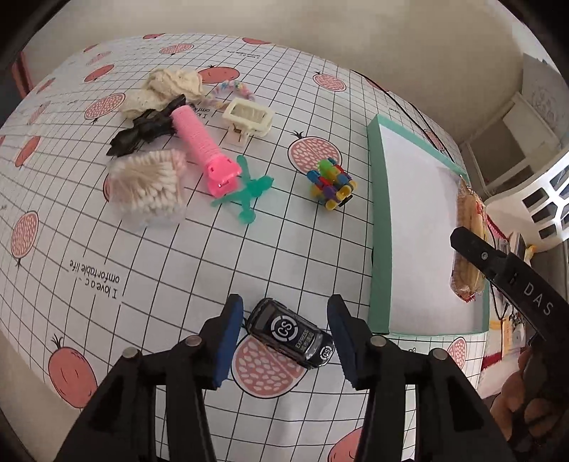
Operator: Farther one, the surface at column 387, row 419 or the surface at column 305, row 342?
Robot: the surface at column 305, row 342
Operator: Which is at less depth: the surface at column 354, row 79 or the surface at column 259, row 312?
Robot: the surface at column 259, row 312
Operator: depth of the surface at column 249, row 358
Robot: 155 mm
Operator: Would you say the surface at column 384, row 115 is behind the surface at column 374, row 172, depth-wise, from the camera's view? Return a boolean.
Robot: true
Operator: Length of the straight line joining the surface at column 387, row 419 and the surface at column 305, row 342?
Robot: 112 mm
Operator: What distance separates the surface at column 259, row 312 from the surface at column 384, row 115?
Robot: 393 mm
